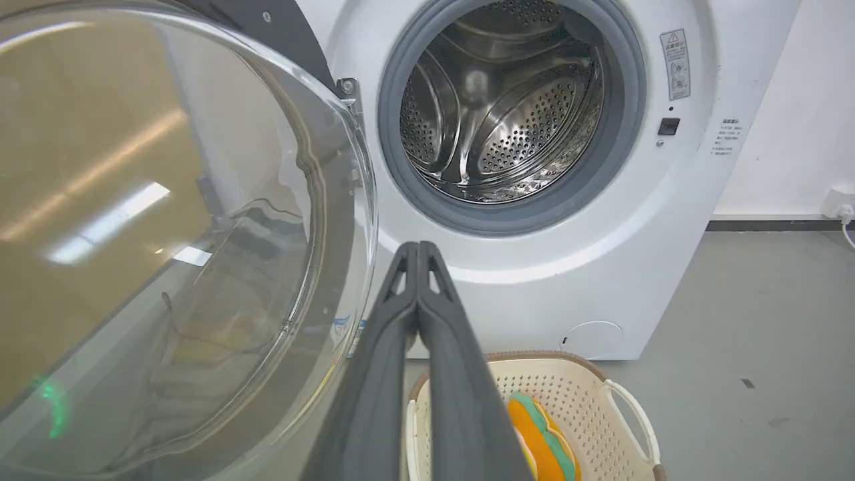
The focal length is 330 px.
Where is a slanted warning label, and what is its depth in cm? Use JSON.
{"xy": [675, 49], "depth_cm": 35.9}
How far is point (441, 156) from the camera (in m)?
0.833
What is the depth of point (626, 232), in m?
0.479
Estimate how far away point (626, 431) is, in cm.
41.8
